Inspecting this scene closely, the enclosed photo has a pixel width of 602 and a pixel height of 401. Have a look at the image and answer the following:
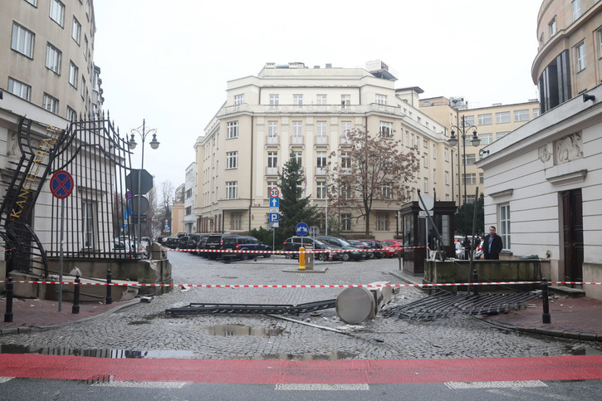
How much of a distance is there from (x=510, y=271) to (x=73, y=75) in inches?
1000

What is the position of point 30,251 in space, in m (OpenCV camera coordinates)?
(-7.46, 1.39, 13.45)

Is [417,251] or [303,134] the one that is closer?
[417,251]

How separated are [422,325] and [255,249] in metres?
22.1

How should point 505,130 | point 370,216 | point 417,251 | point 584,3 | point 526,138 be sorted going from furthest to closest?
point 505,130 > point 370,216 > point 584,3 > point 417,251 > point 526,138

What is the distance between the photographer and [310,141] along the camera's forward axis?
175 ft

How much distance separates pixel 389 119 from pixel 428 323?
46.1 metres

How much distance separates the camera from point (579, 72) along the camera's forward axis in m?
26.8

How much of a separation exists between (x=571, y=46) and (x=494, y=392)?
27960mm

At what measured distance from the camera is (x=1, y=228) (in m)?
12.9

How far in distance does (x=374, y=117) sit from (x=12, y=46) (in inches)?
1479

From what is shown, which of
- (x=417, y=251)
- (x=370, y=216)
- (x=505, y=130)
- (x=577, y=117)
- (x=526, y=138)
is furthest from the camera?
(x=505, y=130)

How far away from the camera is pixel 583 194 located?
12.8 meters

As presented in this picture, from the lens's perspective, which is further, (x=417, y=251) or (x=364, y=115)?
(x=364, y=115)

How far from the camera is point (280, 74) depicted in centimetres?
5655

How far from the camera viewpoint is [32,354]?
6.97 meters

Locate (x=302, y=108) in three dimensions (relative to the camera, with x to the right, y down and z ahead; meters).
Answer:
(0.19, -10.21, 53.36)

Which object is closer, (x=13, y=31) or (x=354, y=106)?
(x=13, y=31)

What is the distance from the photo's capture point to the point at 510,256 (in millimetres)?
17723

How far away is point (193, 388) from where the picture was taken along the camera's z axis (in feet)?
17.8

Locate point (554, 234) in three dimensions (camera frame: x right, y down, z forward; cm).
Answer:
(753, 101, 1427)

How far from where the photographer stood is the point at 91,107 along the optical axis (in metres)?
39.4

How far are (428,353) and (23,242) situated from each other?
446 inches
